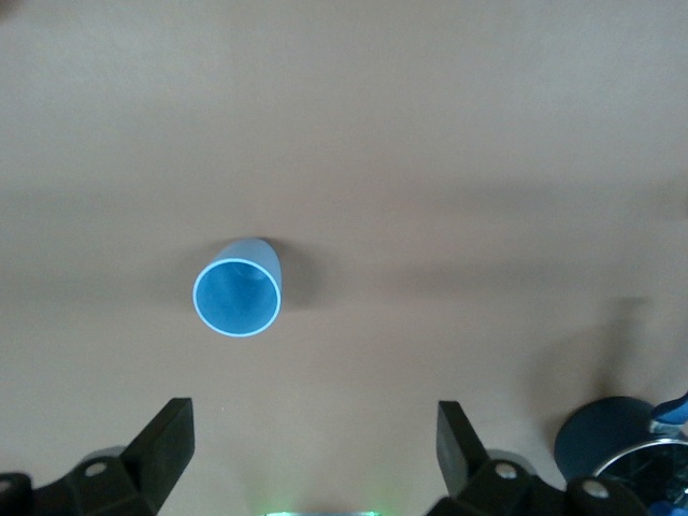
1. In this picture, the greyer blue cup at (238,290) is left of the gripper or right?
left
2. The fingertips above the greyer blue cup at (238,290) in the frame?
no
